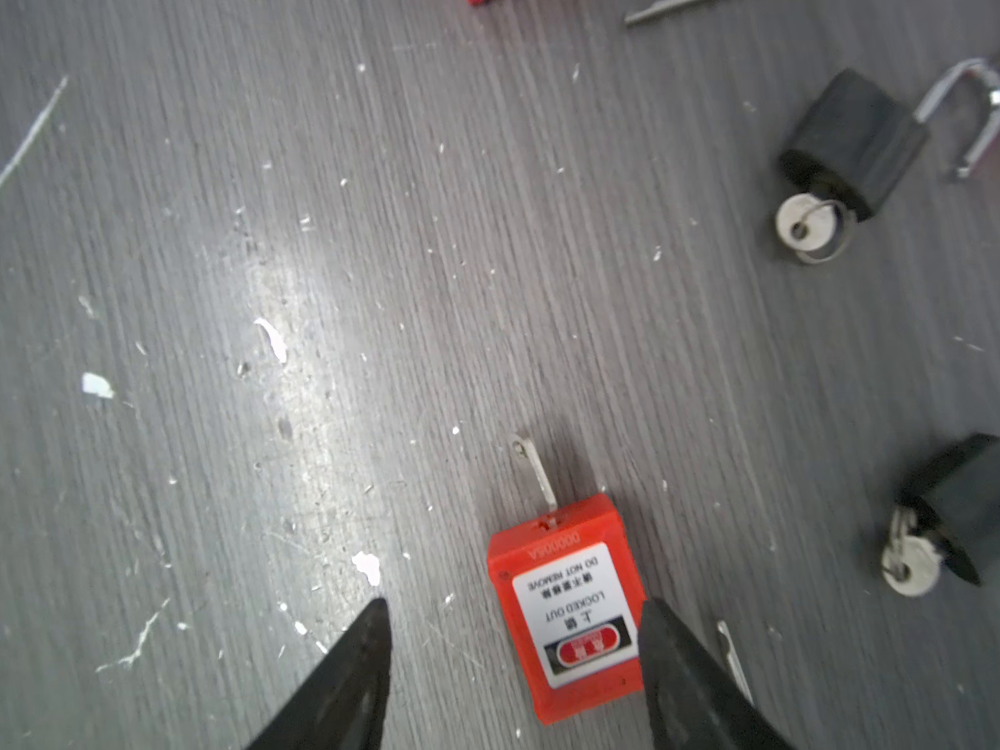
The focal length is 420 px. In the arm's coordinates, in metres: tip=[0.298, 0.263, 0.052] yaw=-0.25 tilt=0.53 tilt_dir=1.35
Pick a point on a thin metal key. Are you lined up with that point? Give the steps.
Thin metal key: at (535, 470)
Where the gripper would land: (514, 581)
Offset right in the picture ≈ 0.007 m
Offset up in the picture ≈ 0.026 m
Picture right, in the arm's axes = (cos(yaw), sin(yaw)) = (cos(-0.25), sin(-0.25)) = (0.969, -0.247)
Picture up, in the arm's axes = (-sin(yaw), cos(yaw)) = (0.247, 0.969)
Move = offset right × picture right + offset up × picture up = 0.007 × (0.969, -0.247) + 0.026 × (0.247, 0.969) = (0.013, 0.023) m
Target = tip + move = (0.298, 0.263) + (0.013, 0.023) = (0.311, 0.286) m
Length of the move = √(0.013² + 0.023²) = 0.026 m
Lined up (within 0.02 m)? 0.026 ≥ 0.02, so no
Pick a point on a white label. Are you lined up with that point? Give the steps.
White label: at (569, 617)
Where the gripper would land: (514, 581)
Offset right in the picture ≈ 0.015 m
Offset up in the picture ≈ -0.010 m
Picture right, in the arm's axes = (cos(yaw), sin(yaw)) = (cos(-0.25), sin(-0.25)) = (0.969, -0.247)
Picture up, in the arm's axes = (-sin(yaw), cos(yaw)) = (0.247, 0.969)
Move = offset right × picture right + offset up × picture up = 0.015 × (0.969, -0.247) + (-0.010) × (0.247, 0.969) = (0.012, -0.013) m
Target = tip + move = (0.298, 0.263) + (0.012, -0.013) = (0.310, 0.250) m
Length of the move = √(0.012² + (-0.013)²) = 0.018 m
Lined up (within 0.02 m)? 0.018 < 0.02, so yes
